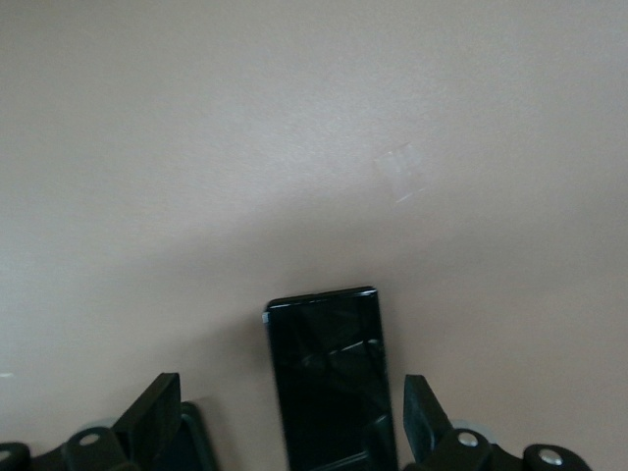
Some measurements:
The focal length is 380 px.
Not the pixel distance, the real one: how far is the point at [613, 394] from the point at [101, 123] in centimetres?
roughly 37.5 centimeters
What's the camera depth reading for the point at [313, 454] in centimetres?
roughly 23.9 centimeters
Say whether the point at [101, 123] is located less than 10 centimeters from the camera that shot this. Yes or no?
no
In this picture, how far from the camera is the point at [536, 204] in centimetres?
roughly 24.0 centimeters
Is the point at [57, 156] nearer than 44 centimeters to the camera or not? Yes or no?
yes
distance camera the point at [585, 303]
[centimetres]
roughly 24.9 centimeters
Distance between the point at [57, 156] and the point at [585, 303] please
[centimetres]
roughly 34.6 centimeters
